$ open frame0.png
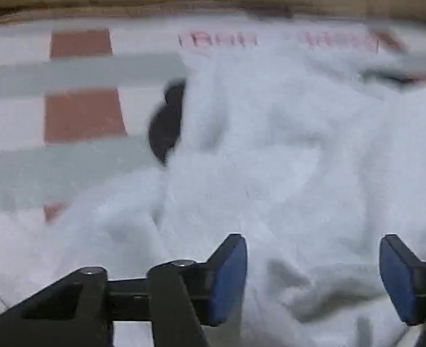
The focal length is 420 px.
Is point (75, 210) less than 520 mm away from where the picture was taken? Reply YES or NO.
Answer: YES
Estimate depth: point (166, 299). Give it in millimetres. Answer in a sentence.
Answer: The depth of point (166, 299) is 88 mm.
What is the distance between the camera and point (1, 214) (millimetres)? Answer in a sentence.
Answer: The camera is separated from point (1, 214) by 280 mm.
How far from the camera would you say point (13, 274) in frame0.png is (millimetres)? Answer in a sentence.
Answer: Point (13, 274) in frame0.png sits 248 mm from the camera.
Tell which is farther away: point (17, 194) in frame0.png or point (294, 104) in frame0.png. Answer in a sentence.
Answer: As for point (17, 194) in frame0.png and point (294, 104) in frame0.png, the farther away is point (294, 104) in frame0.png.
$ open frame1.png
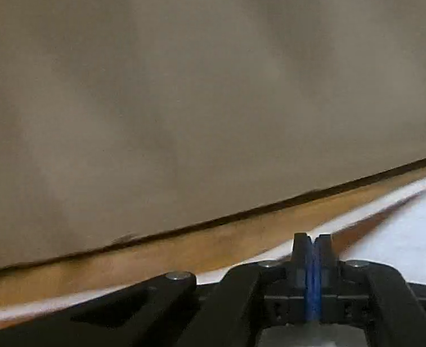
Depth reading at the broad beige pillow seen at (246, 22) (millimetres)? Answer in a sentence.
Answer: The broad beige pillow seen at (246, 22) appears at a camera distance of 152 mm.
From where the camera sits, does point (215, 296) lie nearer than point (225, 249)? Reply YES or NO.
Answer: YES
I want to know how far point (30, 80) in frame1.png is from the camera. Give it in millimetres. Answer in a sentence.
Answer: Point (30, 80) in frame1.png sits 161 mm from the camera.
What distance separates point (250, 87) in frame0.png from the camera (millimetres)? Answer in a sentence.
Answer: The camera's distance to point (250, 87) in frame0.png comes out to 381 mm.
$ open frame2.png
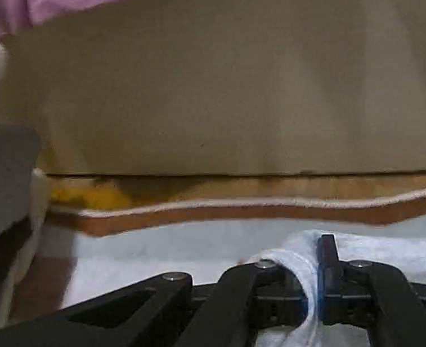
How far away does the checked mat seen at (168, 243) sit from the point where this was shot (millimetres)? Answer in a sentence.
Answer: The distance from the camera to the checked mat seen at (168, 243) is 329 mm.
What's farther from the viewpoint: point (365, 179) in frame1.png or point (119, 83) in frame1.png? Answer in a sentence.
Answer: Of point (365, 179) in frame1.png and point (119, 83) in frame1.png, the camera is farther from point (365, 179) in frame1.png.
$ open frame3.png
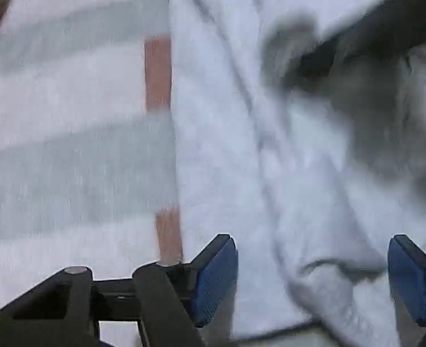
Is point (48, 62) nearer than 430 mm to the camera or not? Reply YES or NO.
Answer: YES
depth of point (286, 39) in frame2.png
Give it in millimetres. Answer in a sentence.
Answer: The camera's distance to point (286, 39) in frame2.png comes out to 280 mm.
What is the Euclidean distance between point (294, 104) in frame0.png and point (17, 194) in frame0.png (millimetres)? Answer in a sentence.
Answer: As the crow flies, point (294, 104) in frame0.png to point (17, 194) in frame0.png is 247 mm.
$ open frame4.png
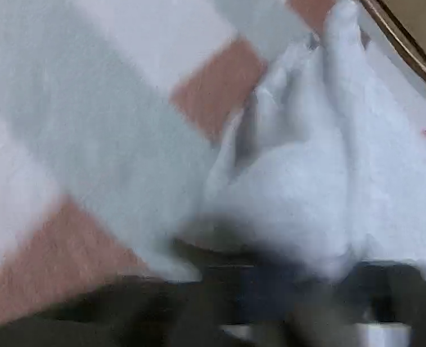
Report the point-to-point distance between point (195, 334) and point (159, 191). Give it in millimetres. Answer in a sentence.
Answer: Between point (195, 334) and point (159, 191), the distance is 88 mm.
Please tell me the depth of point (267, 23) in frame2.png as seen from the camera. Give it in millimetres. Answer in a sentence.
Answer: The depth of point (267, 23) in frame2.png is 276 mm.
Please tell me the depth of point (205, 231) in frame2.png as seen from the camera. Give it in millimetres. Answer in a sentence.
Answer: The depth at point (205, 231) in frame2.png is 329 mm.
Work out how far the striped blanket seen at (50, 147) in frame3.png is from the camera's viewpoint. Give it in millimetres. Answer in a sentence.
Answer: The striped blanket seen at (50, 147) in frame3.png is at a depth of 225 mm.
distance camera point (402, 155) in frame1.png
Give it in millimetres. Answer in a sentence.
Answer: The photo places point (402, 155) in frame1.png at a depth of 192 mm.
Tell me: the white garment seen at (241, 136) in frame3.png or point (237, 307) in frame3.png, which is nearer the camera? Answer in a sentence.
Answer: Between the white garment seen at (241, 136) in frame3.png and point (237, 307) in frame3.png, the one closer to the camera is point (237, 307) in frame3.png.
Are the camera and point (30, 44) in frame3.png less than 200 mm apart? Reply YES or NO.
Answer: NO
